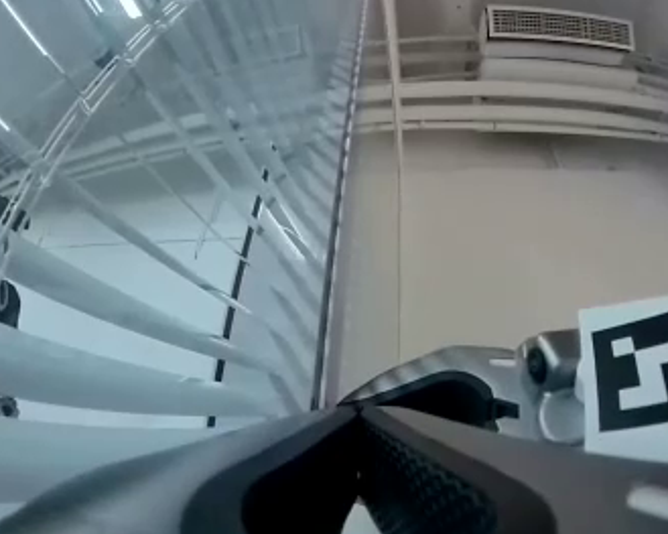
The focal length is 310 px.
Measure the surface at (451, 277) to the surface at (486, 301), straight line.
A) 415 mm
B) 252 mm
B
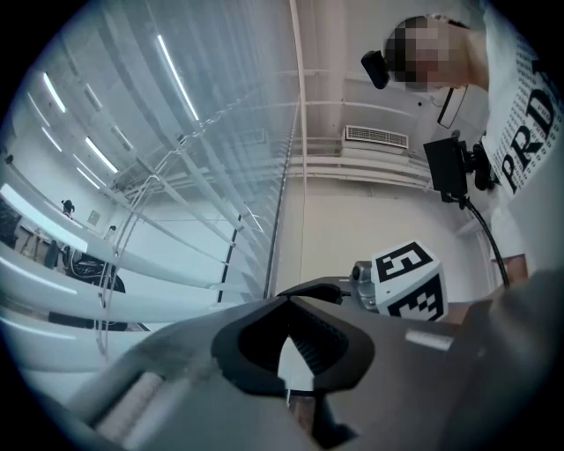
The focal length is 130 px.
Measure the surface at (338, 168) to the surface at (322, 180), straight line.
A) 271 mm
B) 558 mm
B
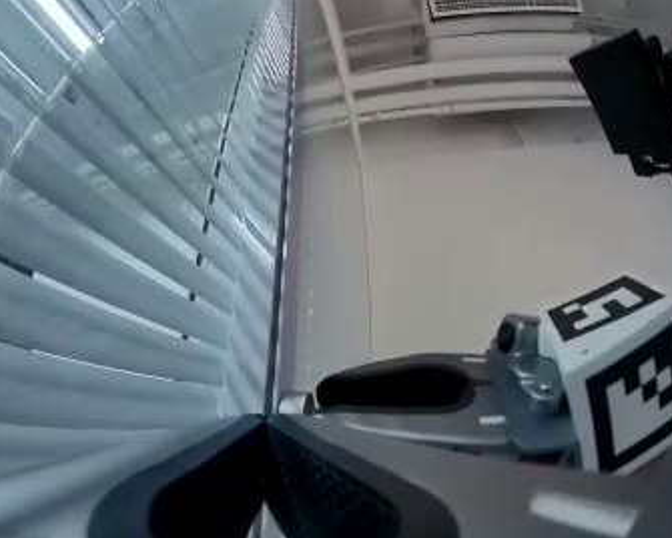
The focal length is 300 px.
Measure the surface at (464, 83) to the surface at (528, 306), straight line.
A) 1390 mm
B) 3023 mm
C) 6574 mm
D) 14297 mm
A
